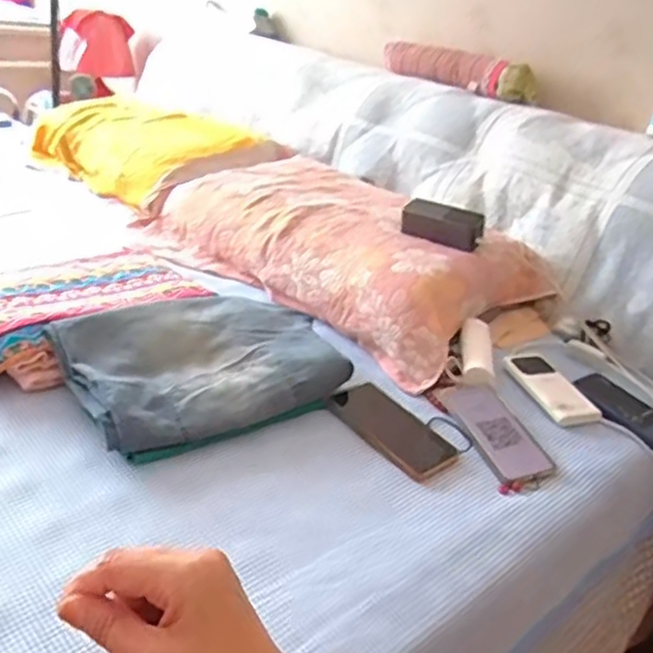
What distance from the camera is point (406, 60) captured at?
1565 mm

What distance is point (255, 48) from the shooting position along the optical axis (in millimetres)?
1937

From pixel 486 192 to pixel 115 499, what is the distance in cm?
88.6

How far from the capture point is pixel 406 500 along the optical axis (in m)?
0.731

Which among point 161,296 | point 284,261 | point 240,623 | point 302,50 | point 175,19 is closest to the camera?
point 240,623

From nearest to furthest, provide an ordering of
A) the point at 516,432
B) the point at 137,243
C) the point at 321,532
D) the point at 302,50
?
1. the point at 321,532
2. the point at 516,432
3. the point at 137,243
4. the point at 302,50

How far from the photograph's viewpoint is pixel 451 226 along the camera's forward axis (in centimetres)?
107.7

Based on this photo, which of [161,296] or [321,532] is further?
[161,296]

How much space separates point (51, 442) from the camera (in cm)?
74.5

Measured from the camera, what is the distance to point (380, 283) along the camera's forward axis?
0.994 m

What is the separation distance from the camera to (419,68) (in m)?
1.538

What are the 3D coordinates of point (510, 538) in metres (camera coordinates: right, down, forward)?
(0.197, 0.226, 0.725)

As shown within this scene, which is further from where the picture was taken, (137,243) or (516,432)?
(137,243)

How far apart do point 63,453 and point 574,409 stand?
0.644m

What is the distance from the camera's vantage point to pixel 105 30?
2.369 metres

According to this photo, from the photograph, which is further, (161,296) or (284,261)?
(284,261)

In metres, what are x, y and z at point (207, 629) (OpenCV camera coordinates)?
(-0.058, 0.147, 0.329)

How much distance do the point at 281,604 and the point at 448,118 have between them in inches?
41.71

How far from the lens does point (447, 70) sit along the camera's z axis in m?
1.491

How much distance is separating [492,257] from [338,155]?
1.802ft

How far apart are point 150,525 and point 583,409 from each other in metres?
0.582

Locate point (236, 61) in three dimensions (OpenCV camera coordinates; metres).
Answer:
(-0.263, -0.777, 1.987)

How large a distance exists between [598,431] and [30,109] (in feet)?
7.508
